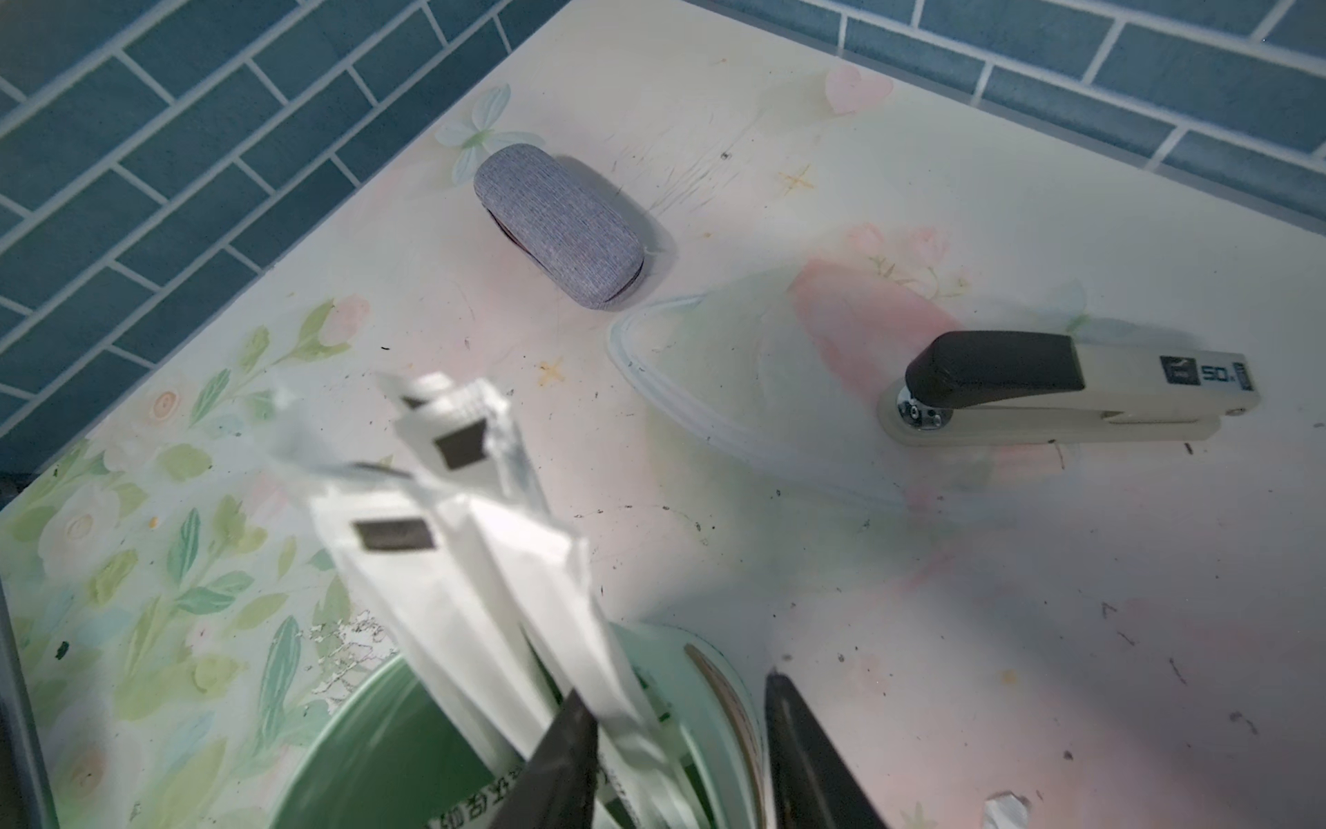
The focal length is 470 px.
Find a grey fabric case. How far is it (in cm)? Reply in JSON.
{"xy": [560, 226], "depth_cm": 31.6}
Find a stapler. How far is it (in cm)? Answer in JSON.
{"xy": [1077, 387], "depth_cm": 20.5}
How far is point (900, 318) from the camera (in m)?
0.288
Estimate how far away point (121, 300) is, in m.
0.393
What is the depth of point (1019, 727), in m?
0.208
